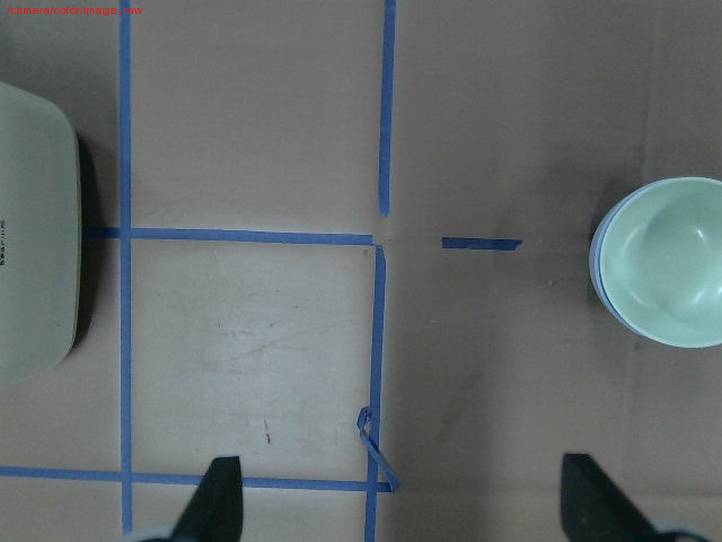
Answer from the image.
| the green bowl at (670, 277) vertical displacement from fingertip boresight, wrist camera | 0.020m up |
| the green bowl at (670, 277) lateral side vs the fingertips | right |
